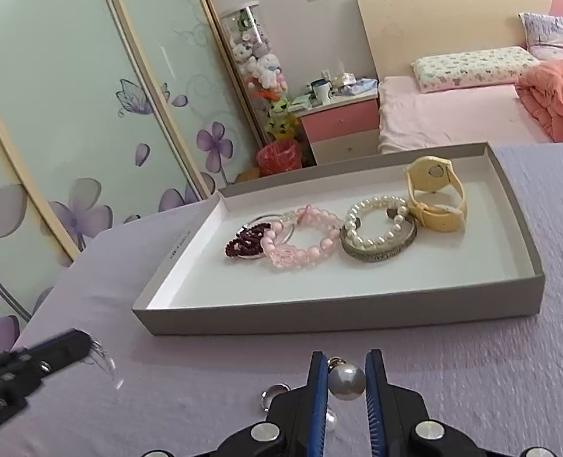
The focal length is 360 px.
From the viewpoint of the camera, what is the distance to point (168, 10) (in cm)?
165.2

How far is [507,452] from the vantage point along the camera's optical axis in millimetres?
125

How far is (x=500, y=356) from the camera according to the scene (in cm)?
17.1

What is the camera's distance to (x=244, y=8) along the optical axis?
1.852 m

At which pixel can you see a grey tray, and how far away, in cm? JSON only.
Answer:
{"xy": [348, 316], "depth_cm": 22.4}

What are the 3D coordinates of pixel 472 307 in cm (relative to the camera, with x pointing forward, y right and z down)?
(19.0, 11.3, 4.6)

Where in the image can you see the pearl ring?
(347, 382)

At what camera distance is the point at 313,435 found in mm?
75

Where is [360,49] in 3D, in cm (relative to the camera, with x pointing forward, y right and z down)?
(196.9, 43.3, -110.8)

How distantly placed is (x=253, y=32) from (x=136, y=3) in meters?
0.731

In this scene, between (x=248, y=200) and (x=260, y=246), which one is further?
(x=248, y=200)

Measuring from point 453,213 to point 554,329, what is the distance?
124mm

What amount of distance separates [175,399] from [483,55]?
2.019m

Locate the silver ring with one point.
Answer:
(272,393)

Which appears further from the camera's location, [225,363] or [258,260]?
[258,260]

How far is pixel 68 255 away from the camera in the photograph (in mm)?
1012

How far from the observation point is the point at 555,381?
14.1 cm

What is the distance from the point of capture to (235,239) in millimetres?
376

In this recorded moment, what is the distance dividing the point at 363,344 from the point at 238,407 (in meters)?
0.094

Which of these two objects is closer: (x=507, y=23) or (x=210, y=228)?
(x=210, y=228)
